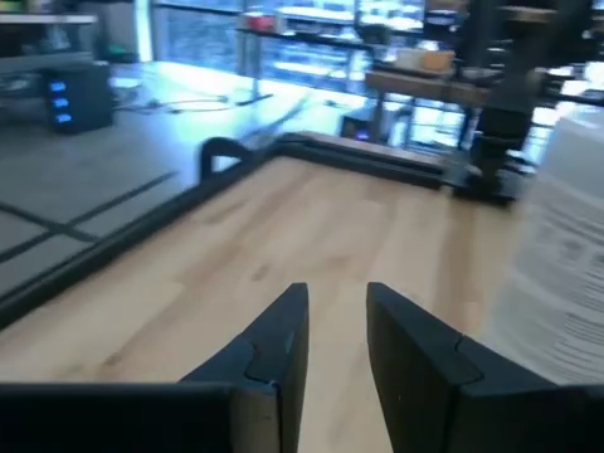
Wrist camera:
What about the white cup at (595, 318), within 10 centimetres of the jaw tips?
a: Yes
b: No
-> b
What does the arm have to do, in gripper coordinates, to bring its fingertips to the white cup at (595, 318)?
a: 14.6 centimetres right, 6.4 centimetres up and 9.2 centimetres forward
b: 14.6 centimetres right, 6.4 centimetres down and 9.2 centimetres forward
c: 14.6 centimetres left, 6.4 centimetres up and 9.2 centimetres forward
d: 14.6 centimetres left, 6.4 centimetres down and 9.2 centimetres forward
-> b
